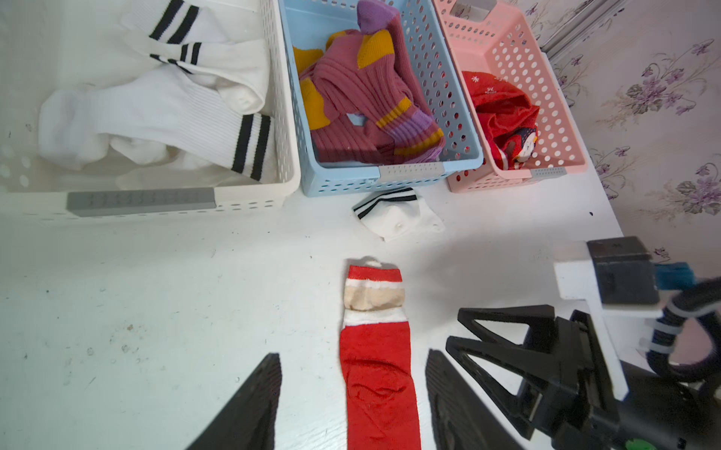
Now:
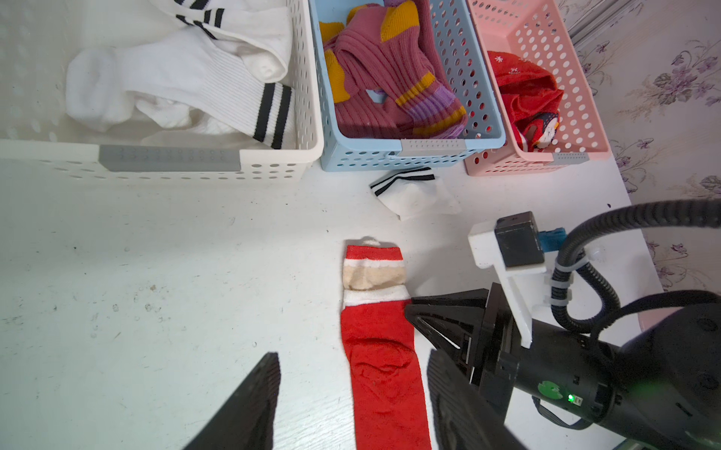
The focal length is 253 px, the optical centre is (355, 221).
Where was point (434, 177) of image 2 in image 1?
[416, 197]
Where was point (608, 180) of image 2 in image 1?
[588, 189]
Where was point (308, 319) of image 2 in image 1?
[292, 349]
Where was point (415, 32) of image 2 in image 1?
[390, 59]
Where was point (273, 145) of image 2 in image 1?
[252, 175]
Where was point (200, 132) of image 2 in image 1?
[176, 167]
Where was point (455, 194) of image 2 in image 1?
[439, 211]
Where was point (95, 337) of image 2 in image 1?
[68, 384]
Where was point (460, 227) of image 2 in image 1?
[446, 245]
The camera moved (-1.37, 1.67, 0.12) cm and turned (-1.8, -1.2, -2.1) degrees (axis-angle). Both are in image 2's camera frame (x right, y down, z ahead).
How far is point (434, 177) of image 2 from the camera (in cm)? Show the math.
Match in image 1: (416, 197)
Lens distortion: small
Without the rotation = (416, 197) rotated by (1.8, 1.2, 2.1) degrees = (423, 191)
Parallax in y = 191 − 177 = 14 px
Pixels from centre = 191 − 221 = -30 px
Depth = (focal length × move down − pixels from centre × move ahead) / parallax = (253 × 1.67 − (-30) × 0.12) / 14 = (422.51 − (-3.6)) / 14 = 426.11 / 14 = 30.4 cm
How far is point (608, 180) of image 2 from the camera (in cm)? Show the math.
Match in image 1: (588, 189)
Lens distortion: small
Without the rotation = (588, 189) rotated by (1.8, 1.2, 2.1) degrees = (600, 189)
Parallax in y = 189 − 180 = 9 px, too small to triangulate
Estimated depth ≈ 50.9 cm
